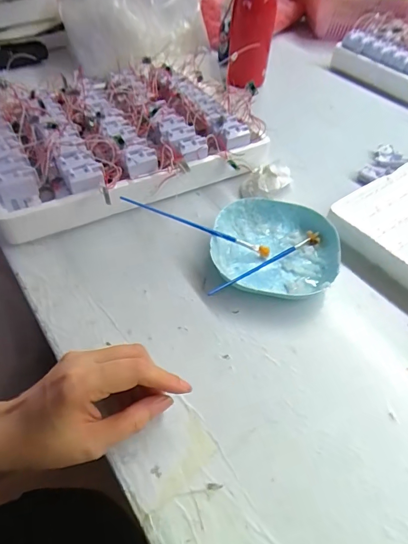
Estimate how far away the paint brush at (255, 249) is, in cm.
39.3
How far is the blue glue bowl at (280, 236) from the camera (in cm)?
40.8
